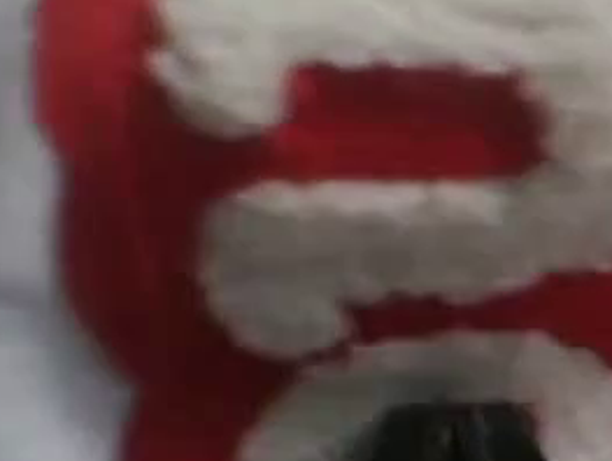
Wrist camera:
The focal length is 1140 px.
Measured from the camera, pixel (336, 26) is 10.8 centimetres away.
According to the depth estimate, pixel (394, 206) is 10.9 centimetres from the camera.
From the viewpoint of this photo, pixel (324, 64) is 10.7 centimetres away.
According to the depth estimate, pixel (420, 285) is 11.1 centimetres from the camera.
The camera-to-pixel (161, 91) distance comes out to 11.0 centimetres.
